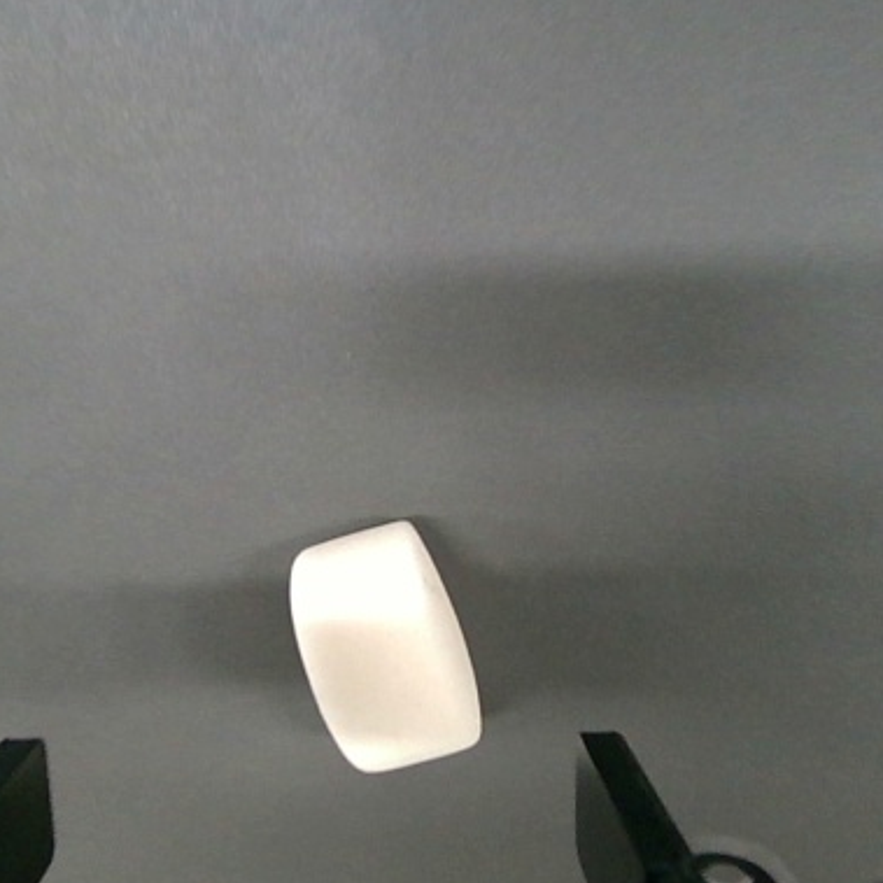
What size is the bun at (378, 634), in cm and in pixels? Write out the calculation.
True span ≈ 5.9 cm
Edge pixels: (346, 537), (421, 762)
Span in the image = √((421 − 346)² + (762 − 537)²) = 237 px
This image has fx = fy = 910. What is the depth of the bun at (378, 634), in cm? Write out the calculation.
Depth = focal length × true span ÷ span in the image = 910 × 5.9 ÷ 237 = 22.7 cm
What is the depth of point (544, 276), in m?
0.22
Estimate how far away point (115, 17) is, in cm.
20.5
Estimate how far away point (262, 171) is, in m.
0.21
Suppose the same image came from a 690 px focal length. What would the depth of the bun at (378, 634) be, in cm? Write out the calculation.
Depth = focal length × true span ÷ span in the image = 690 × 5.9 ÷ 237 = 17.2 cm
